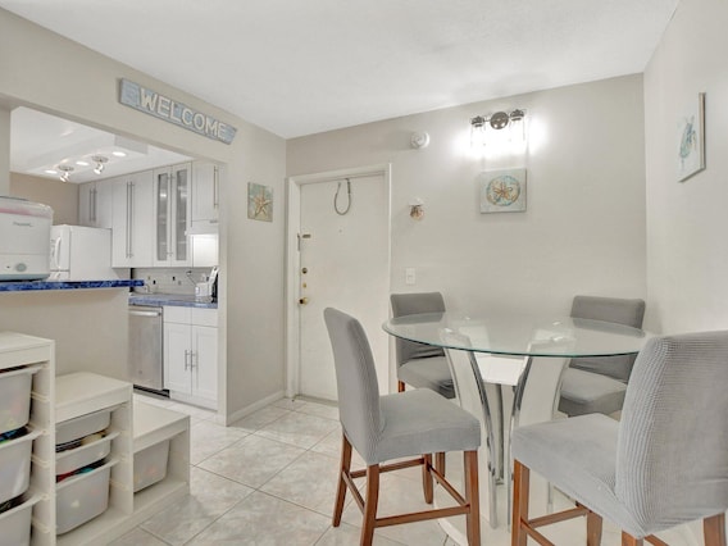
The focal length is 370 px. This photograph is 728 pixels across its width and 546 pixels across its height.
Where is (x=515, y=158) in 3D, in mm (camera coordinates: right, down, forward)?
(1055, -802, 2623)

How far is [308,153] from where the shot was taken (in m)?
3.35

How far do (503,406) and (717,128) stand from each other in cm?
136

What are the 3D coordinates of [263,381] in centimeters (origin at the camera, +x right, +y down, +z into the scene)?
(-89, 95, 319)

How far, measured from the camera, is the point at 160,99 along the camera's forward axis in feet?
7.48

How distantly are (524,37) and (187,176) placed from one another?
3.20 meters

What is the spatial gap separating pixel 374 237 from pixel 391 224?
0.22 m

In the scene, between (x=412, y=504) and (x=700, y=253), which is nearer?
(x=700, y=253)

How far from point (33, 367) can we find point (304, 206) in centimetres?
244

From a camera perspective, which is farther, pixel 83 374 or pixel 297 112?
pixel 297 112

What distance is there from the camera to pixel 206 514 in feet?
5.80

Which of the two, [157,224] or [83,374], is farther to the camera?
[157,224]

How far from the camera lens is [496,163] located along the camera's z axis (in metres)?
2.67

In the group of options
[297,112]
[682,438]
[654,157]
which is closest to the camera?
[682,438]

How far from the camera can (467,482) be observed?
1458mm

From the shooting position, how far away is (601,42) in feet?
6.63

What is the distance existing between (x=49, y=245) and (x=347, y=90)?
1972mm

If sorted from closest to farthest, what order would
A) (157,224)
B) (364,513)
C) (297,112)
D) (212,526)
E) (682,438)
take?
(682,438), (364,513), (212,526), (297,112), (157,224)

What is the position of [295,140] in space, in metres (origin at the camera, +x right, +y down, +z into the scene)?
(-0.65, -1.24, 3.41)

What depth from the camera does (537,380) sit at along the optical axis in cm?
163

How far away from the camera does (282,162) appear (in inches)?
135

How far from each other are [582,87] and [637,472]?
238cm

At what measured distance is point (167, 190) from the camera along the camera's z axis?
3884 millimetres
